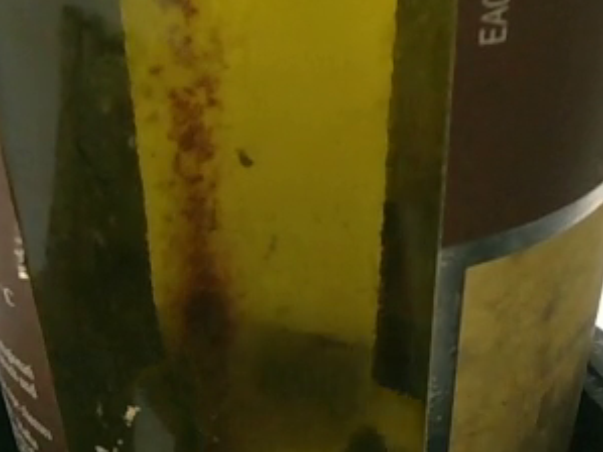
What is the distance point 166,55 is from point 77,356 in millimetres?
30

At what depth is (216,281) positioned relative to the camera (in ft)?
0.21

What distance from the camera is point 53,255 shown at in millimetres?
67

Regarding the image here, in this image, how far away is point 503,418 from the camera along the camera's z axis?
0.08 m

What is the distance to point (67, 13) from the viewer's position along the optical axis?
5.6cm

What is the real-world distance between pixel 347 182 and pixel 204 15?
1.6 cm

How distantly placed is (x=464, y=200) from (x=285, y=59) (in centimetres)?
1.9

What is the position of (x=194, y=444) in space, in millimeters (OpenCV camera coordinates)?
(-10, 20, 73)

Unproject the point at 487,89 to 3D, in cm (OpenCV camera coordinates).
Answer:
(1.4, -1.1, 6.1)

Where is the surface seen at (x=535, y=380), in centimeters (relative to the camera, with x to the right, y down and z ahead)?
(2.3, 1.5, 7.7)

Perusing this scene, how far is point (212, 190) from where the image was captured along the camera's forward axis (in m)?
0.06

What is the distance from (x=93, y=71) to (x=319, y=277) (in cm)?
2.3

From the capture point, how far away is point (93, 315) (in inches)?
2.71

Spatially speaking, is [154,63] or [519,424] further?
[519,424]

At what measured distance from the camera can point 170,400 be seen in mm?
71

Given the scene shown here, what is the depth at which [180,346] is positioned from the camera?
68 millimetres

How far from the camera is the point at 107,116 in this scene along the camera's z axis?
0.06m

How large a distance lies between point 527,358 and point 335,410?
0.02 meters

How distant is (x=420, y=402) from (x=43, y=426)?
0.04m
